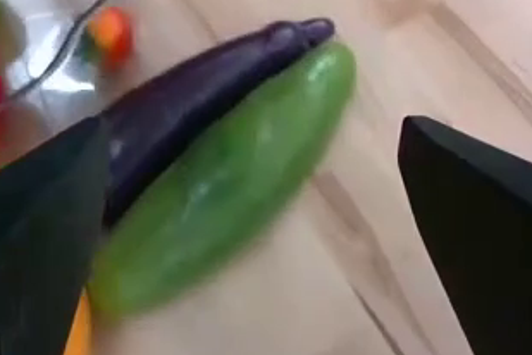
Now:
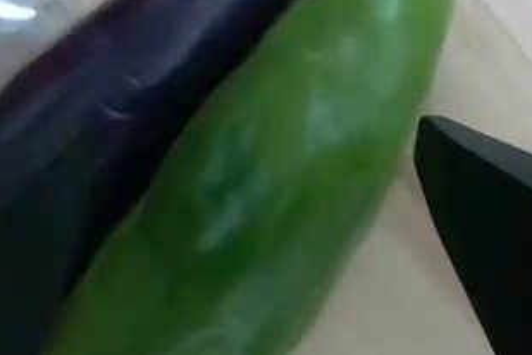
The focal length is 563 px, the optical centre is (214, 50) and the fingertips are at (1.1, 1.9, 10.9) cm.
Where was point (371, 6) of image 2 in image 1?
[303, 86]
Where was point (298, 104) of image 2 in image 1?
[255, 129]
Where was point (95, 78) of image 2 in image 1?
[163, 101]
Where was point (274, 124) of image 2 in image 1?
[242, 137]
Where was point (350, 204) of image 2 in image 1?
[274, 185]
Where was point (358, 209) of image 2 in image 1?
[278, 190]
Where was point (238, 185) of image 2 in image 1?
[221, 163]
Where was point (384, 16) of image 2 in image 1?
[310, 92]
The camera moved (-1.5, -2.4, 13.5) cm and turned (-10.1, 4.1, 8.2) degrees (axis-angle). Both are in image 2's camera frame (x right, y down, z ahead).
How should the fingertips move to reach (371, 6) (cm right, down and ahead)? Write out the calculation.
Same point in image 1: (303, 86)
Lens distortion: small
Corrected for the turn = (303, 86) rotated by (10.1, -4.1, -8.2) degrees = (260, -23)
Parallax in x = 260 - 371 = -111 px
Pixels from centre = 260 - 214 = 46 px
Depth = (focal length · move right - pixels from centre · move ahead) / parallax = (563 · (-1.5) - 46 · 13.5) / (-111) = (-844.5 - 621) / (-111) = -1465.5 / (-111) = 13.2 cm
Right of the camera = (x - centre x) · depth / focal length = (371 - 214) · 13.2 / 563 = 3.7 cm
Down from the camera = (y - centre y) · depth / focal length = (6 - 50) · 13.2 / 563 = -1.0 cm
Offset = (right, down, depth) - fingertips = (3.7, -1.0, 13.2) - (1.1, 1.9, 10.9) = (2.6, -2.9, 2.3) cm
Would the fingertips close on that exact spot? no
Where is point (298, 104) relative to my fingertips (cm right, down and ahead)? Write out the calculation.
Same point in image 1: (255, 129)
Lens distortion: small
Corrected for the turn = (255, 129) rotated by (10.1, -4.1, -8.2) degrees = (218, 26)
Parallax in x = 218 - 298 = -80 px
Pixels from centre = 218 - 214 = 4 px
Depth = (focal length · move right - pixels from centre · move ahead) / parallax = (563 · (-1.5) - 4 · 13.5) / (-80) = (-844.5 - 54) / (-80) = -898.5 / (-80) = 11.2 cm
Right of the camera = (x - centre x) · depth / focal length = (298 - 214) · 11.2 / 563 = 1.7 cm
Down from the camera = (y - centre y) · depth / focal length = (104 - 50) · 11.2 / 563 = 1.1 cm
Offset = (right, down, depth) - fingertips = (1.7, 1.1, 11.2) - (1.1, 1.9, 10.9) = (0.6, -0.8, 0.3) cm
Would the fingertips close on that exact spot? maybe
